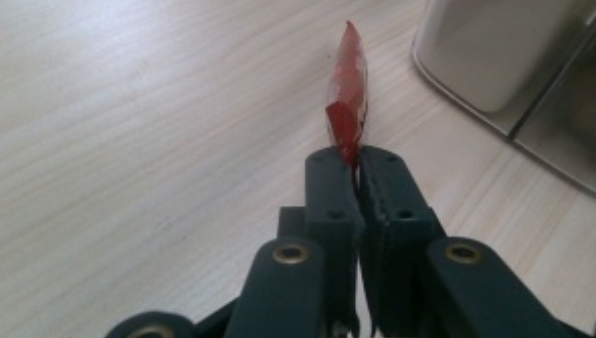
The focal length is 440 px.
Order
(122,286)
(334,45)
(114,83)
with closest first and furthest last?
(122,286) < (114,83) < (334,45)

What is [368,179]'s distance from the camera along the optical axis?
0.095 metres

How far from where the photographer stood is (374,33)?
26.1 centimetres

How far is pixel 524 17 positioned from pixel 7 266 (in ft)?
0.719

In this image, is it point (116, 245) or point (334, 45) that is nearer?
point (116, 245)

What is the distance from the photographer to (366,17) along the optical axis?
0.887 ft

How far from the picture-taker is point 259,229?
0.174m

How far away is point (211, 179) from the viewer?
0.186m

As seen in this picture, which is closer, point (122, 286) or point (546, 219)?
point (122, 286)

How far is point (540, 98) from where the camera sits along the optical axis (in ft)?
0.631

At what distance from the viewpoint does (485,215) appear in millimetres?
192

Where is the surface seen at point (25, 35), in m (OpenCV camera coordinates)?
(-0.139, -0.068, 0.224)

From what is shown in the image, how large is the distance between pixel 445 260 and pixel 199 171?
136 mm

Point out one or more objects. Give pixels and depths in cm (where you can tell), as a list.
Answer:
- clamped sachet (346,96)
- pale wooden table (81,116): 19.7 cm

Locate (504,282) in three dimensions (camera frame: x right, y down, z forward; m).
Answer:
(0.030, 0.016, 0.063)

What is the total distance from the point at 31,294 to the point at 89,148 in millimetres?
63

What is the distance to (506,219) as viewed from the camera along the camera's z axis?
0.191 meters

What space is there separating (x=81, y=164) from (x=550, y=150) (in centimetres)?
21.2
